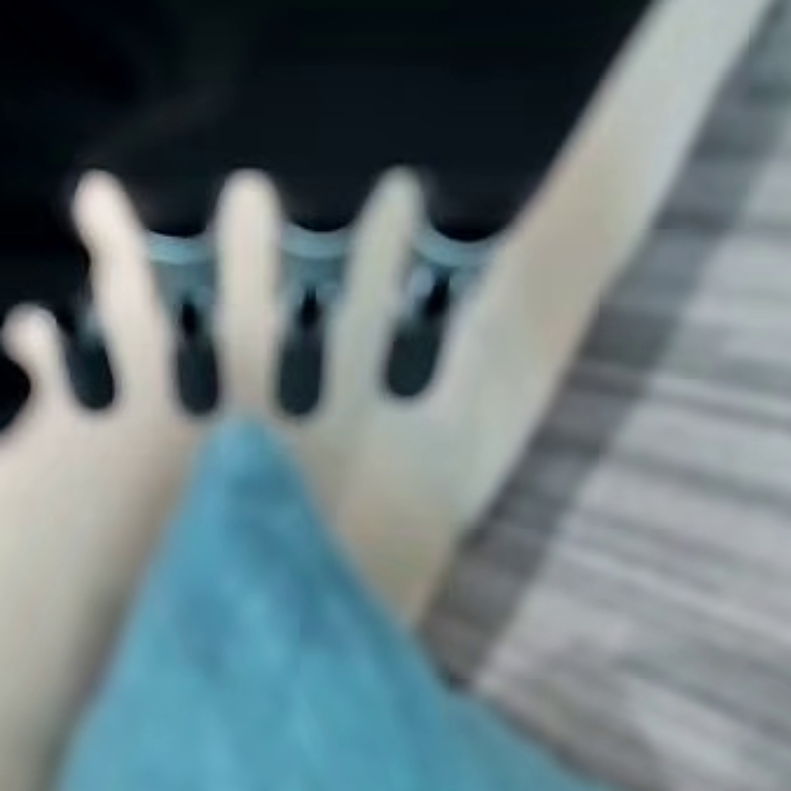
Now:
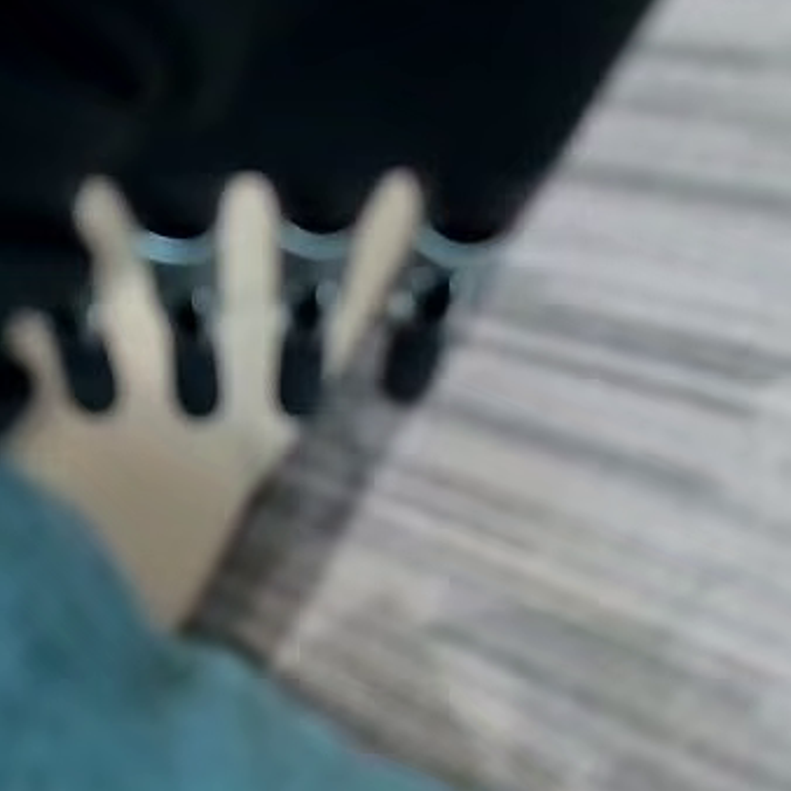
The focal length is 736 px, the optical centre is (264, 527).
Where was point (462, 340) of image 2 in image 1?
[640, 394]
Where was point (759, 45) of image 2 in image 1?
out of view
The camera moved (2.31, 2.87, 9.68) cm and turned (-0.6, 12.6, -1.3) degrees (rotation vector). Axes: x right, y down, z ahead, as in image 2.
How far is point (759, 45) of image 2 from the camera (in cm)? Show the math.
Match in image 1: out of view, so can't triangulate
Depth by eye ≈ 54.7 cm
